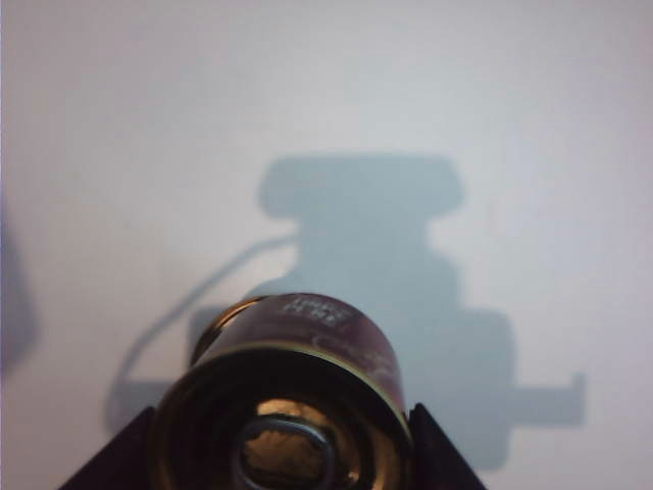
The distance from the camera to the spot at 196,173 is twenty centimetres.
Given the carried can near 291,403 and the spot at 308,40, the farther one from the lens is the spot at 308,40.
The segment joining the spot at 308,40 and the carried can near 291,403 has a length of seventeen centimetres.
The scene depth at the spot at 325,336 is ten centimetres.
